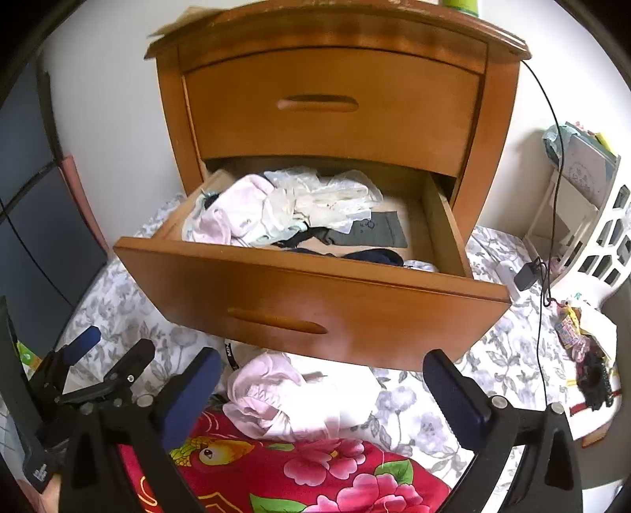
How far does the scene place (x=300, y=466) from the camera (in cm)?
16.7

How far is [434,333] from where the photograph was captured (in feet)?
0.61

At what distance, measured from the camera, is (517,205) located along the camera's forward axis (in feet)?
1.85

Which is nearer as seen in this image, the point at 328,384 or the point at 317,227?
the point at 328,384

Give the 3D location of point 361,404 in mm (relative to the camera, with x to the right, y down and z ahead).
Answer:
(66, 196, 337)

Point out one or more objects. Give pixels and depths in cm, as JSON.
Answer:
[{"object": "red flowered blanket", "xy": [323, 474], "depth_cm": 15.9}, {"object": "flowered bedding", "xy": [414, 410], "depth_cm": 32.4}, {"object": "nightstand", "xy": [485, 130], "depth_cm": 19.7}]

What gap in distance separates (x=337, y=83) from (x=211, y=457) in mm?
406

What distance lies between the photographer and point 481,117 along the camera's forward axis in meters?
0.19

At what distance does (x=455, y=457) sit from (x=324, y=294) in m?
0.36

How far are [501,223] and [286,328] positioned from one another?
0.80 meters

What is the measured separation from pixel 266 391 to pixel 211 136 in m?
0.34

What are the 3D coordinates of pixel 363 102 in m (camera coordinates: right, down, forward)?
(0.051, -0.204, 0.223)

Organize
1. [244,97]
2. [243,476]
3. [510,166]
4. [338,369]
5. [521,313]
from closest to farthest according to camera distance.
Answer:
[243,476] < [244,97] < [338,369] < [521,313] < [510,166]

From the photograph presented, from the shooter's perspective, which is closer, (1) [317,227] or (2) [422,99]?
(2) [422,99]

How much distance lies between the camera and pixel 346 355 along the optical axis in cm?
24.6

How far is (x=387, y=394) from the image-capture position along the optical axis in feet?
1.14

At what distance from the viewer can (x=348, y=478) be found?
15.6cm

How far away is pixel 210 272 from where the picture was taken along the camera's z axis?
184 mm
